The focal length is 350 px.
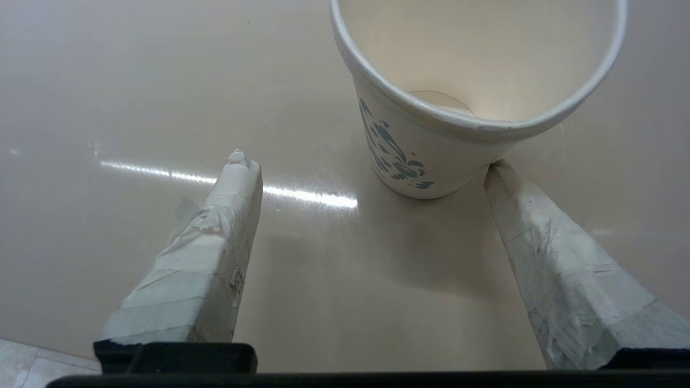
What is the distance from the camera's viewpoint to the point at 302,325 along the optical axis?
15.3cm

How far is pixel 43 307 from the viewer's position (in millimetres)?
164

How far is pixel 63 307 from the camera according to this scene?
163 mm

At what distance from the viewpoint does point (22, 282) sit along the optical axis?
0.550 feet

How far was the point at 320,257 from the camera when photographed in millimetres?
162
